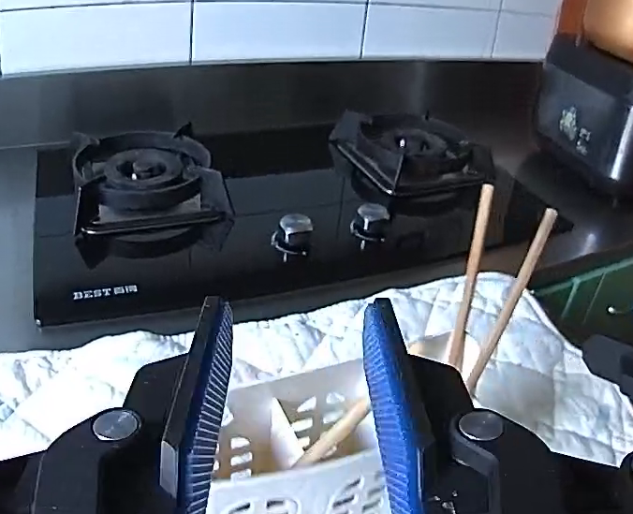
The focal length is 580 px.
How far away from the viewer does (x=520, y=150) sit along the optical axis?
1.04 m

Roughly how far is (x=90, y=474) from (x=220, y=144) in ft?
2.96

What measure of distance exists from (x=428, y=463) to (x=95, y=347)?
1.562ft

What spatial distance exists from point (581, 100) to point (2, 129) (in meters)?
0.98

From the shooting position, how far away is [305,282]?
2.178ft

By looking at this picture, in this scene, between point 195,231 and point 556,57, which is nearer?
point 195,231

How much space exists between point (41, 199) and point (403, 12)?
2.423 feet

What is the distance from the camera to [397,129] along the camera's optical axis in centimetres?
94.2

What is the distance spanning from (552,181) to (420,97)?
329mm

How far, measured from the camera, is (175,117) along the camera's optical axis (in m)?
0.95

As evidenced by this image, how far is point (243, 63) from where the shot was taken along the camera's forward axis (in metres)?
0.95

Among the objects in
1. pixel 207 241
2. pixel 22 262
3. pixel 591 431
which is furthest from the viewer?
pixel 207 241

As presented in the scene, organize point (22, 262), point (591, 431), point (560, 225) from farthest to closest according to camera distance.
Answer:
point (560, 225), point (22, 262), point (591, 431)

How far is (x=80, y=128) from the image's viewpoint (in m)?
0.89

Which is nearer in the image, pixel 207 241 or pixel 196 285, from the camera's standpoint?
pixel 196 285

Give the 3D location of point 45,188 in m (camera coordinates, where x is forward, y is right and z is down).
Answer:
(0.751, -0.383, -0.088)

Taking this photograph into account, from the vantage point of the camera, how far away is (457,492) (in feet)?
0.25

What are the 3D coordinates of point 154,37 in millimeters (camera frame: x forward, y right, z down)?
(882, -269, -358)

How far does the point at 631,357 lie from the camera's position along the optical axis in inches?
7.62

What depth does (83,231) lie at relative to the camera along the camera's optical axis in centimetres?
67.2

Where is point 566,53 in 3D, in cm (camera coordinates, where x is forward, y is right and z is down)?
(90.4, 44.6, -34.3)

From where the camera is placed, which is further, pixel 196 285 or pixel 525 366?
pixel 196 285

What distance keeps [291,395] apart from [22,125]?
0.75 m
